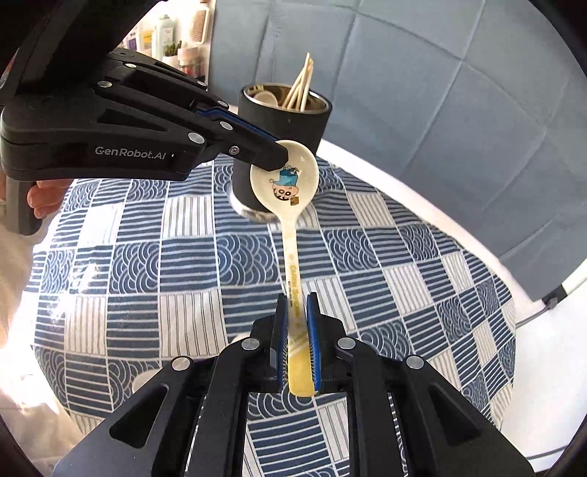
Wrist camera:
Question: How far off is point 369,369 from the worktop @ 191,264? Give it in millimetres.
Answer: 241

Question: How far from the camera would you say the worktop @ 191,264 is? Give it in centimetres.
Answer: 25.2

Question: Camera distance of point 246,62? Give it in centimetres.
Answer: 41.2

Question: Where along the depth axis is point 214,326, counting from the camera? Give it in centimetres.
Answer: 21.8

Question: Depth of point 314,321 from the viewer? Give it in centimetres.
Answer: 9.5

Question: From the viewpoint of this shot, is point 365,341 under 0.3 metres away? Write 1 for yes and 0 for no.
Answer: 1

